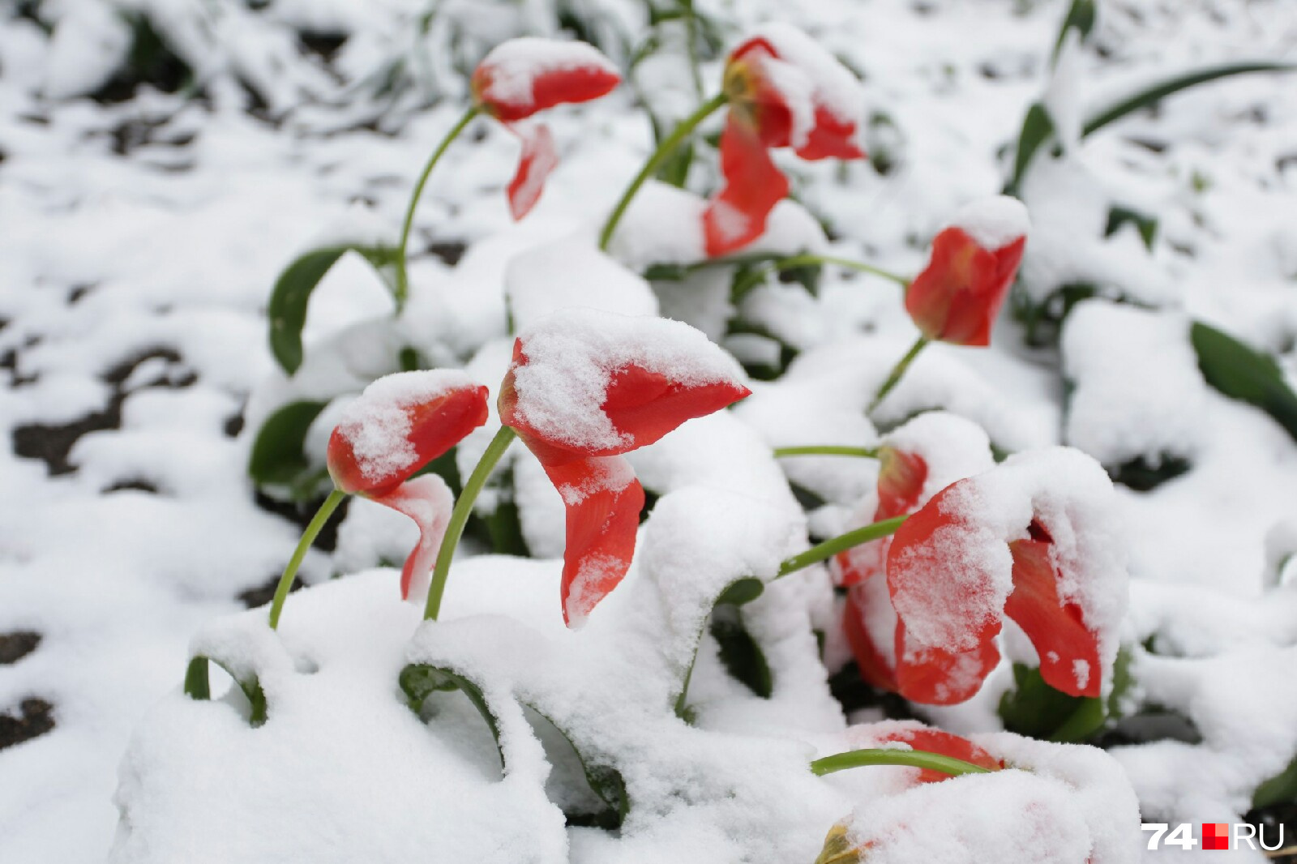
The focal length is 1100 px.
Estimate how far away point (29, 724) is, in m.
0.396
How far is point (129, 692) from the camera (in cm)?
40.8
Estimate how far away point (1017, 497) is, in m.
0.284
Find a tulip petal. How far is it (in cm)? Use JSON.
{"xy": [1052, 622], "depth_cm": 29.9}
